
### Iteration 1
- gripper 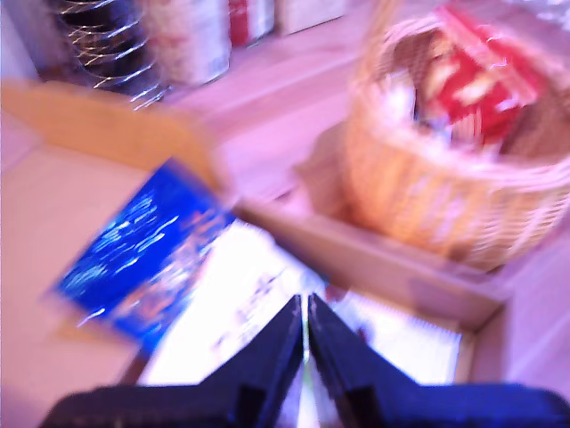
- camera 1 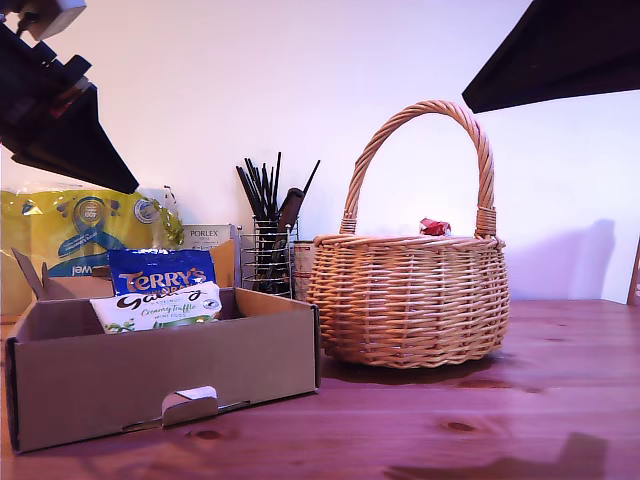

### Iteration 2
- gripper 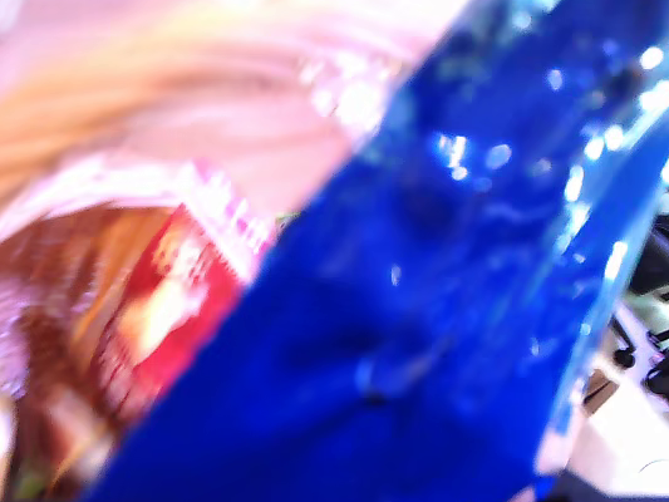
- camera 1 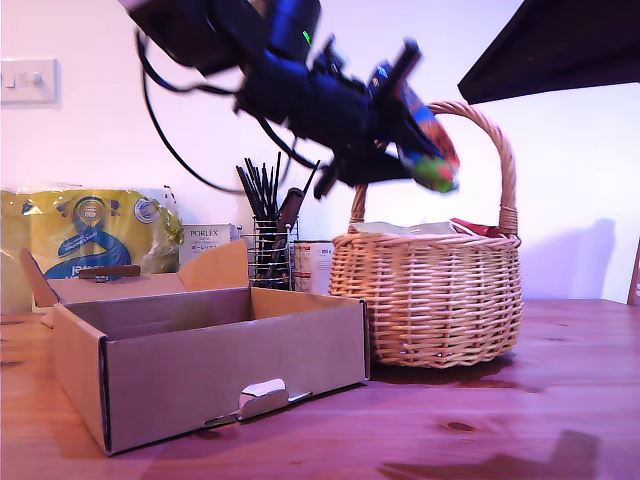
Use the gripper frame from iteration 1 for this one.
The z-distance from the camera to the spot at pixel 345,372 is 8.3 centimetres.
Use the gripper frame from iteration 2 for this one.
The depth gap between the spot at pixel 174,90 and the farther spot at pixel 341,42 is 9.6 centimetres.
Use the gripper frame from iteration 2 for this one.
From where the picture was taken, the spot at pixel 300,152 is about 54.6 centimetres away.
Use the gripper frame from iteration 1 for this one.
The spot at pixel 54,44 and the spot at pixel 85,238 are 22.7 centimetres apart.
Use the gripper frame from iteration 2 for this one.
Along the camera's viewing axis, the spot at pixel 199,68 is 53.2 centimetres out.
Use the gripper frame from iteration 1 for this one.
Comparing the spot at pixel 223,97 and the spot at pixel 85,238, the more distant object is the spot at pixel 223,97.
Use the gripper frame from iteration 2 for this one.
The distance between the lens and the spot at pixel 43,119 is 38.8 centimetres.
